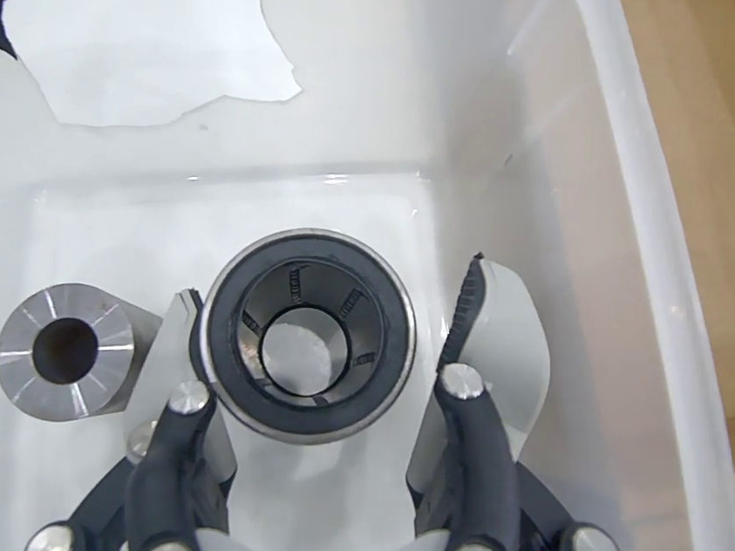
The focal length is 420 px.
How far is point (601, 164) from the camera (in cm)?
9.1
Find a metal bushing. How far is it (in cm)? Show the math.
Pixel: (64, 365)
Endpoints: (41, 418), (97, 288)
Size in pixels = √((97 - 41)² + (418 - 288)²) = 142 px
Actual size ≈ 3.7 cm
Distance from the camera = focal length × actual size / size in pixels = 420 × 3.7 / 142 = 10.9 cm
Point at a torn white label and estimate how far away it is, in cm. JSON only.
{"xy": [148, 53], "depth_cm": 11.5}
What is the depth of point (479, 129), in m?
0.14
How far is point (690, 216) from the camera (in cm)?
19.0
